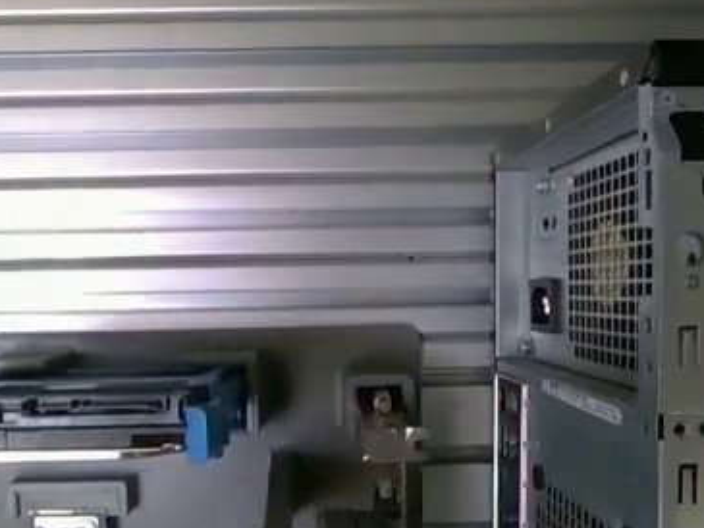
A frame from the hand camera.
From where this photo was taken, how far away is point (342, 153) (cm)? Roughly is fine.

~38cm

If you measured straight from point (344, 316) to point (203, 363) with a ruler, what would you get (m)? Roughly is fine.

~0.07m

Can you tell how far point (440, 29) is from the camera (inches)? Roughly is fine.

~15in

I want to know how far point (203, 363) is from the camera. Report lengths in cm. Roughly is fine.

~36cm

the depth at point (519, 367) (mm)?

~335mm

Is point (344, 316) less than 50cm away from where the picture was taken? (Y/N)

Y

